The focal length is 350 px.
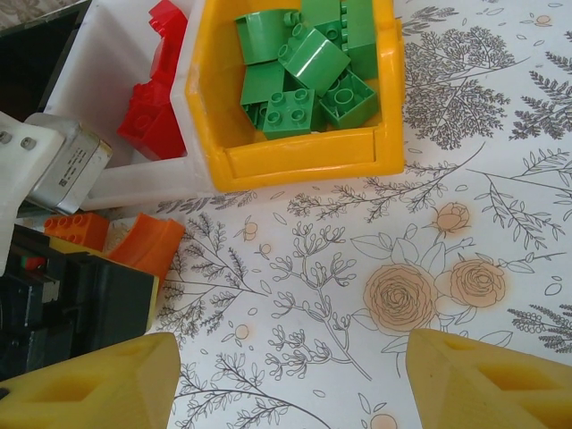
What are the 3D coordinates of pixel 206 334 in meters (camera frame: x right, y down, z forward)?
(-0.053, 0.078, 0.224)

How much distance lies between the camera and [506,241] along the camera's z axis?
0.623 ft

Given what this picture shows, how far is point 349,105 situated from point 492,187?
103mm

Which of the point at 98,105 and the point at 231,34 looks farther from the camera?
the point at 98,105

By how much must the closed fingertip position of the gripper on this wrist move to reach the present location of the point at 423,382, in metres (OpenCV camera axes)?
(0.032, 0.005, -0.009)

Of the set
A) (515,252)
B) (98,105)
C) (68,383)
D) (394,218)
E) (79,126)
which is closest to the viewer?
(68,383)

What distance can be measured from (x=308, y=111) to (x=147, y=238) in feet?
0.475

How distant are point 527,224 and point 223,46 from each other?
21.7 cm

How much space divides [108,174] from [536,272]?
27.4 cm

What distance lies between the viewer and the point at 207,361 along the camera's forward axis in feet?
0.709

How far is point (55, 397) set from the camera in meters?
0.067

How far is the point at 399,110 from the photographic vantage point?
184mm

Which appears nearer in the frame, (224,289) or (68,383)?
(68,383)

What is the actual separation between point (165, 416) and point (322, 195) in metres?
0.174

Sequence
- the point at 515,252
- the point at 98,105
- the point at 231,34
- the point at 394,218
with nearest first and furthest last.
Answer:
the point at 515,252 → the point at 394,218 → the point at 231,34 → the point at 98,105

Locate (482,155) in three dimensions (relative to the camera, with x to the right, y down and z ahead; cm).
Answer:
(12.0, -3.7, 21.4)

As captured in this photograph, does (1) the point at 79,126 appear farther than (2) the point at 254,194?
No

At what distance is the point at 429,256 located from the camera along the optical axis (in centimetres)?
20.0

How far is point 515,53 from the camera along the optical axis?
23.5 cm

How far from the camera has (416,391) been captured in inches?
3.48

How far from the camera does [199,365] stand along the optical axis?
0.217 metres

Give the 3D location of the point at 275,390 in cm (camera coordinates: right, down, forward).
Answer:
(-0.7, 10.0, 19.7)

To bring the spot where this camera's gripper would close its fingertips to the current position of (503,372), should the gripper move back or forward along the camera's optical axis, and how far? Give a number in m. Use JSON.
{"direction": "back", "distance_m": 0.022}

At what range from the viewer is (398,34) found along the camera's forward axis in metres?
0.182

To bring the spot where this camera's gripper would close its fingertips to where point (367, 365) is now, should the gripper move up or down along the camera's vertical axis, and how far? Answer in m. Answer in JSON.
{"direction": "down", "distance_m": 0.046}

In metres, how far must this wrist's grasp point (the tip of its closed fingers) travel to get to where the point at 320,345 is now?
0.114

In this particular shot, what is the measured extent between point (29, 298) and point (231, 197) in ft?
0.479
